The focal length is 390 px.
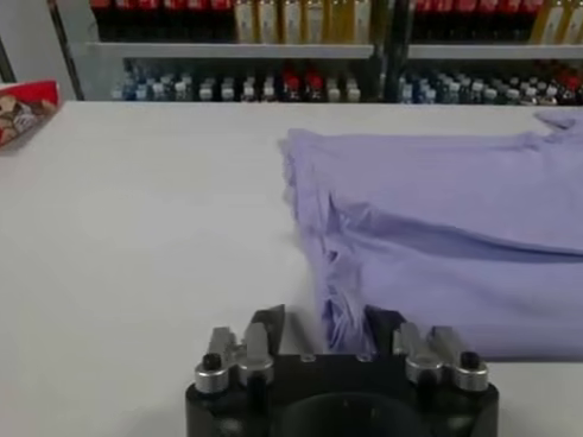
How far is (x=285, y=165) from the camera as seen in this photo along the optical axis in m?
0.408

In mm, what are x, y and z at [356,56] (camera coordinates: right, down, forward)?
(210, -518, 1252)

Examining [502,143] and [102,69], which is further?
[102,69]

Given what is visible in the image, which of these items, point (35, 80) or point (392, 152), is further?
point (35, 80)

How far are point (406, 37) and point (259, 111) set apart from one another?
2.750 feet

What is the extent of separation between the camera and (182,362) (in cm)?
22.1

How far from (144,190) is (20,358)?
0.583 ft

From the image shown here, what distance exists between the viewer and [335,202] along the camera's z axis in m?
0.340

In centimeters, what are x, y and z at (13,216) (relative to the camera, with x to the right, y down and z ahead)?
(-22.9, -0.1, 32.7)

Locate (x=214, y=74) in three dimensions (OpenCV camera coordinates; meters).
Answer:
(-0.288, -0.539, 1.483)

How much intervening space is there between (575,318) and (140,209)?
1.094ft

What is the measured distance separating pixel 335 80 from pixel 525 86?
688 millimetres

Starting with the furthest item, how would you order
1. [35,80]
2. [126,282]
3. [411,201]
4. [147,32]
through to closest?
[35,80]
[147,32]
[411,201]
[126,282]

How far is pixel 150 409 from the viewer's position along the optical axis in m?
0.200

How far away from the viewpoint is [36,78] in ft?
6.216

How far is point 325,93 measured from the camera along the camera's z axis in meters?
1.371

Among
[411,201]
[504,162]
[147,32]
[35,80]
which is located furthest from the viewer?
[35,80]

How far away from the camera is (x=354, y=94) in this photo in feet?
4.395

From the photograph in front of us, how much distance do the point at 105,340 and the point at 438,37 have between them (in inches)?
53.52

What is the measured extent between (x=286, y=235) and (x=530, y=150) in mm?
311

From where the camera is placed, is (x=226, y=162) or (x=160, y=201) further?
(x=226, y=162)

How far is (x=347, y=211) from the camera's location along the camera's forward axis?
0.324 meters

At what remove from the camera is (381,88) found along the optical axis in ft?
4.054
